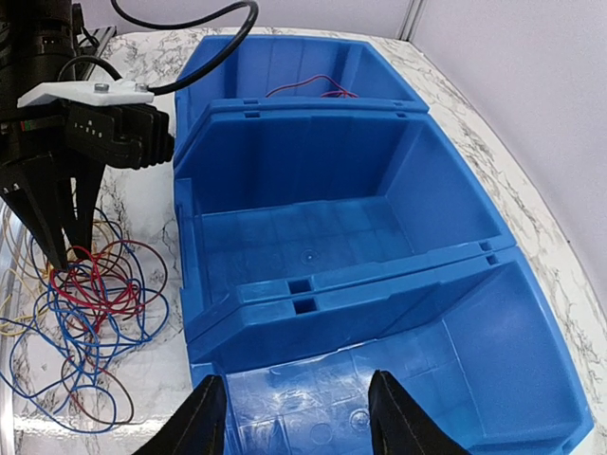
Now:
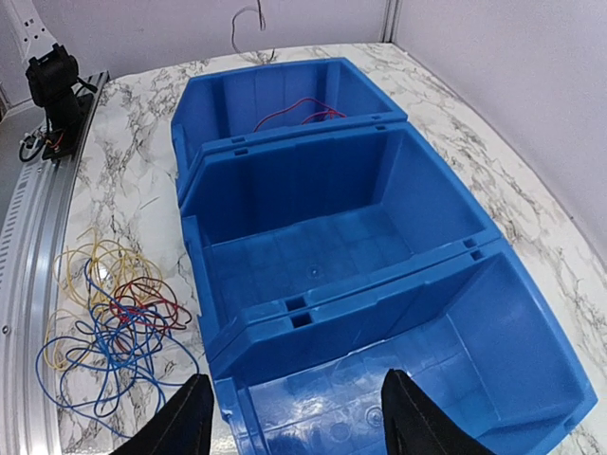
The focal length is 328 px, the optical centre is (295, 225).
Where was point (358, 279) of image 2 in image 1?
[371, 267]
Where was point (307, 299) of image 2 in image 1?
[313, 282]
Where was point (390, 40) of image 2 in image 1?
[407, 38]
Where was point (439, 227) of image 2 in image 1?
[448, 227]
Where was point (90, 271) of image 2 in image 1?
hidden
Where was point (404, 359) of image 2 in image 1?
[394, 362]
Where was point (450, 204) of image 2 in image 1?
[464, 204]
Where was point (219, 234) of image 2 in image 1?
[212, 203]
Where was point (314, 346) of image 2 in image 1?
[308, 337]
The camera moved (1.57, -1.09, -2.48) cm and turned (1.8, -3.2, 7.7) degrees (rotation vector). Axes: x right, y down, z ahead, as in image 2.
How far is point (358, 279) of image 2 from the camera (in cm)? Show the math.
Match in image 1: (371, 267)
Lens distortion: small
Corrected for the turn = (371, 267) rotated by (-1.8, 3.2, -7.7) degrees = (397, 266)
Shift in x = 397 - 358 = 39 px
Pixels from centre = 397 - 295 = 102 px
Depth = (focal length × move right - pixels from centre × move ahead) / shift = (328 × 1.57 - 102 × (-2.48)) / 39 = (514.96 - (-252.96)) / 39 = 767.92 / 39 = 19.7 cm
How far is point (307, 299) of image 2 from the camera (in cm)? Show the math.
Match in image 1: (313, 282)
Lens distortion: small
Corrected for the turn = (313, 282) rotated by (-1.8, 3.2, -7.7) degrees = (340, 289)
Shift in x = 340 - 307 = 33 px
Pixels from centre = 340 - 295 = 45 px
Depth = (focal length × move right - pixels from centre × move ahead) / shift = (328 × 1.57 - 45 × (-2.48)) / 33 = (514.96 - (-111.6)) / 33 = 626.56 / 33 = 19.0 cm
